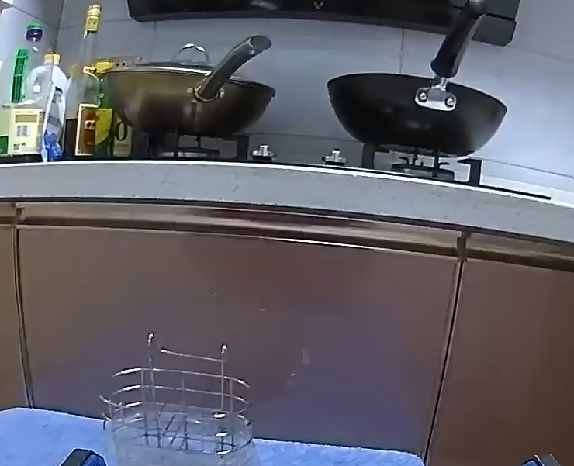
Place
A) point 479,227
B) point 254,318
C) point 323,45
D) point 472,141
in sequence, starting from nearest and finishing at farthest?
point 479,227 → point 254,318 → point 472,141 → point 323,45

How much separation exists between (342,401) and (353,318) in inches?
4.19

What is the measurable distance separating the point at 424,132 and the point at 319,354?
15.13 inches

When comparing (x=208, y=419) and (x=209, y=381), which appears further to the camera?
(x=209, y=381)

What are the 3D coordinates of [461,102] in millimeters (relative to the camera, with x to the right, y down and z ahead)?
(252, -201, 660)

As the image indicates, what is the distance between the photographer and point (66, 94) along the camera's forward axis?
857 mm

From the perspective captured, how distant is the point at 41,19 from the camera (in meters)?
1.00

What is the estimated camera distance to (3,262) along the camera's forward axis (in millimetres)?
568

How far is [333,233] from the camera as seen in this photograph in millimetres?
525

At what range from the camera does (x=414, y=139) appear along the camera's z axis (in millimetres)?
730

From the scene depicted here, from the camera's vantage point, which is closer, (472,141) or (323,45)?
(472,141)

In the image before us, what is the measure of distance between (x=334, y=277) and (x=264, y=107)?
0.41 m

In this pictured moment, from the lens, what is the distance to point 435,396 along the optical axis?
53.7 cm

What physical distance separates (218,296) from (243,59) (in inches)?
11.56

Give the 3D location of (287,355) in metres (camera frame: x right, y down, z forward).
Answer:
(0.000, 0.143, 0.547)

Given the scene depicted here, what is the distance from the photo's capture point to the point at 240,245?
536mm

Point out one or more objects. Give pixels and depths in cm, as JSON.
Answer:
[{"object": "empty caddy", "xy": [184, 455], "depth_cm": 37.7}]

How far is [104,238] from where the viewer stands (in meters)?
0.55
